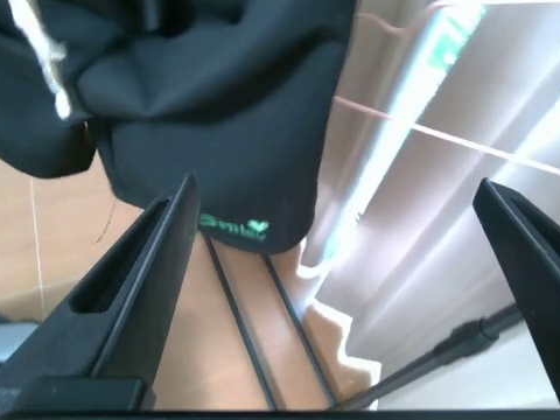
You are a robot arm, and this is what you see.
Question: Quick one: depth of pixel <189, 324>? Tell me briefly.
Answer: Relative to the camera, pixel <189, 324> sits at a depth of 115.9cm.

Question: Depth difference? pixel <35, 223> vs. pixel <438, 278>. Tell me briefly.
Answer: From the viewpoint, pixel <35, 223> is farther than pixel <438, 278> by approximately 54.6cm.

Question: Depth estimate for pixel <225, 301>, please. Tell me briefly.
Answer: In camera coordinates, pixel <225, 301> has a depth of 121.5cm.

Question: Which is further off, pixel <440, 275> or pixel <266, 265>? Tell me briefly.
Answer: Given pixel <440, 275> and pixel <266, 265>, the farther one from the lens is pixel <266, 265>.

Question: What distance separates pixel <412, 338> from the camera? Tell me briefly.
Answer: Pixel <412, 338> appears at a camera distance of 90.1cm.

Question: Could you work out the distance between pixel <266, 265> and pixel <412, 338>? Tell me briefly.
Answer: The vector from pixel <266, 265> to pixel <412, 338> has a length of 56.6cm.

Question: Distance from pixel <225, 301> to pixel <438, 278>? Tell me briefly.
Answer: The actual distance between pixel <438, 278> and pixel <225, 301> is close to 71.9cm.

